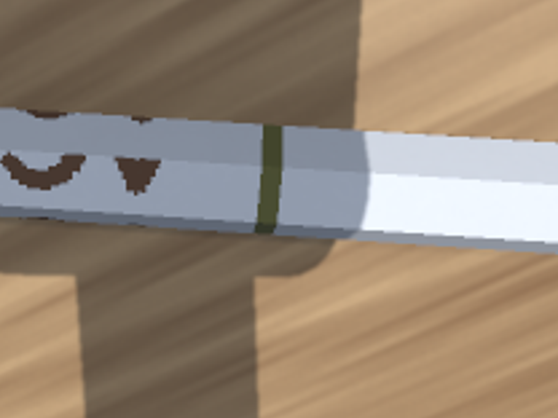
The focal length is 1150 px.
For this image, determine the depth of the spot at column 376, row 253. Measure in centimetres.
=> 10.8 centimetres.
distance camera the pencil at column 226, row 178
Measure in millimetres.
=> It's 95 millimetres away.
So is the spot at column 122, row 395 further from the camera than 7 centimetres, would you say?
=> Yep.
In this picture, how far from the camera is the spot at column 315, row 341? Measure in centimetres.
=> The depth is 11.0 centimetres.
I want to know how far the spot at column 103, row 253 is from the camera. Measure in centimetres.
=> 10.6 centimetres, roughly.
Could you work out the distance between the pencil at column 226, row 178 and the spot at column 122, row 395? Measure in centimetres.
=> Best guess: 2.8 centimetres.
